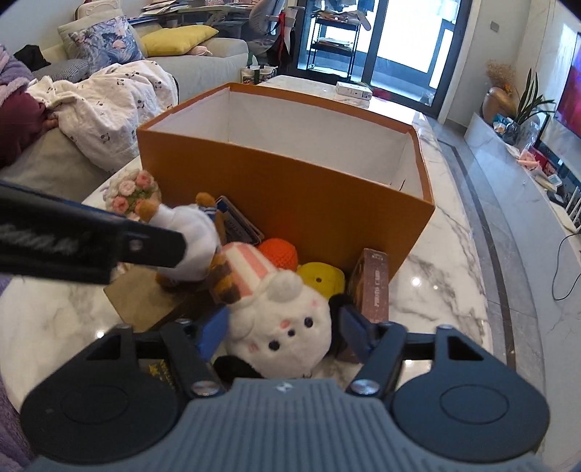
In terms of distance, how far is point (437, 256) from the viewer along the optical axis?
329 mm

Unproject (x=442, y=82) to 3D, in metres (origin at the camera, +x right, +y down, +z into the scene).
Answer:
(1.587, -1.654, 2.063)

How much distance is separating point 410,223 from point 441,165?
0.446 metres

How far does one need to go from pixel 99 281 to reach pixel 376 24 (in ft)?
9.838

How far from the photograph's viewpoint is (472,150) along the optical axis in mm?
1865

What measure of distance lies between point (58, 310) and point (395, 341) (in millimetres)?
309

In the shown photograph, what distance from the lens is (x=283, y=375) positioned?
17.4cm

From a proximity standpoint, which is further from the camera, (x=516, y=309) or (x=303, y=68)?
(x=303, y=68)

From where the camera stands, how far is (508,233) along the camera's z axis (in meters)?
1.107

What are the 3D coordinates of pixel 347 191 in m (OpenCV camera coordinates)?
(0.049, -0.043, 0.212)

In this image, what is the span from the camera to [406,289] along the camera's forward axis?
28.5 cm

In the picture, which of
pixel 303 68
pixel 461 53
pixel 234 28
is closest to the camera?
pixel 234 28

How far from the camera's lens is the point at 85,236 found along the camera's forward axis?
0.078m

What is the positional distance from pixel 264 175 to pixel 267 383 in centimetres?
19.3

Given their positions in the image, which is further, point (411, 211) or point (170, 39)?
point (170, 39)

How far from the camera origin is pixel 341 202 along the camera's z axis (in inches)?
8.71

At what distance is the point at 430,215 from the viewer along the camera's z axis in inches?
7.88
